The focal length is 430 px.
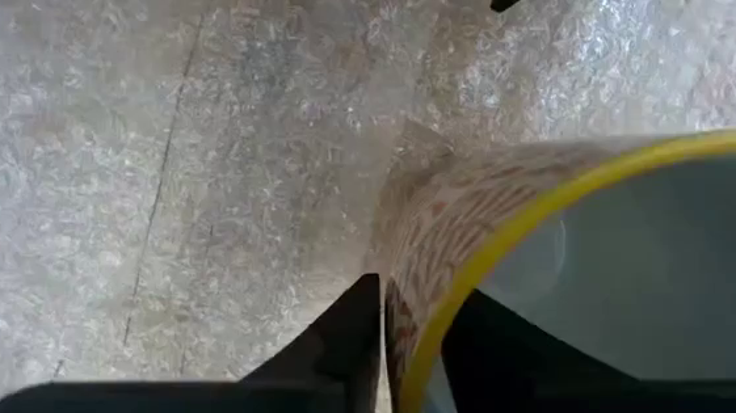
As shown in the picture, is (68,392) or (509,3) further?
(509,3)

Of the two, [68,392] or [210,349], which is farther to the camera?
[210,349]

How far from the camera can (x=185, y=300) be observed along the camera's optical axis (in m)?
0.16

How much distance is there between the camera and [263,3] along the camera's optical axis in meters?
0.15

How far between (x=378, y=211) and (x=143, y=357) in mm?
107

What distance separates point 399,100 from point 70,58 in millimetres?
114

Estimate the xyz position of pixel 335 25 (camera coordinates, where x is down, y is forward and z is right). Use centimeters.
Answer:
(-6.3, 15.0, -1.1)

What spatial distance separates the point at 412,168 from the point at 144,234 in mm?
101

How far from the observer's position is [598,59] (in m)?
0.16

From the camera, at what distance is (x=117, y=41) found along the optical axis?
0.15 meters

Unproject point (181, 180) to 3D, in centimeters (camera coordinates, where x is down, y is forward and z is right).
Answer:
(-0.9, 15.4, -6.7)

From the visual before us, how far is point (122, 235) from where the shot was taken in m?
0.16

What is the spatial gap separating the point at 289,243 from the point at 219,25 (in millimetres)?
80

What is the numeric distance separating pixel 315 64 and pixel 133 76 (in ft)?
0.21

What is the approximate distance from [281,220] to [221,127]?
3.9 cm

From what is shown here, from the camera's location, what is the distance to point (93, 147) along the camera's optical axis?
0.15 metres

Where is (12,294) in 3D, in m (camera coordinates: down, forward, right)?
(0.033, 0.156, -0.132)

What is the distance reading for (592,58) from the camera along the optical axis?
15.7 cm

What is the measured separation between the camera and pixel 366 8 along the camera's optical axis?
15.0cm

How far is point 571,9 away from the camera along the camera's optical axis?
15.4 centimetres

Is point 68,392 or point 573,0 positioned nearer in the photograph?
point 68,392
